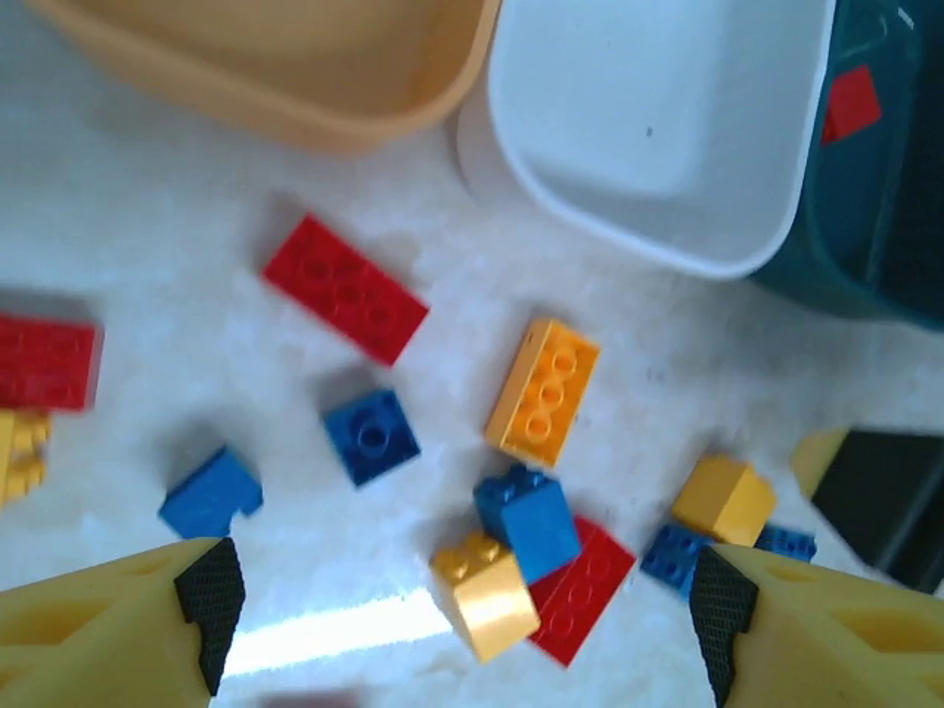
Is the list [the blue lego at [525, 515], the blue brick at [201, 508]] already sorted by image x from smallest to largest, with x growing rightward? no
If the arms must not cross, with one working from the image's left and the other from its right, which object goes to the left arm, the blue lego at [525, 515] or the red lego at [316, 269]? the red lego
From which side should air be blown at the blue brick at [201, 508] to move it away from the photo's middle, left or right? right
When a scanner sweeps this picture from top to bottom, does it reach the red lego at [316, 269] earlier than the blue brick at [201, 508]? yes
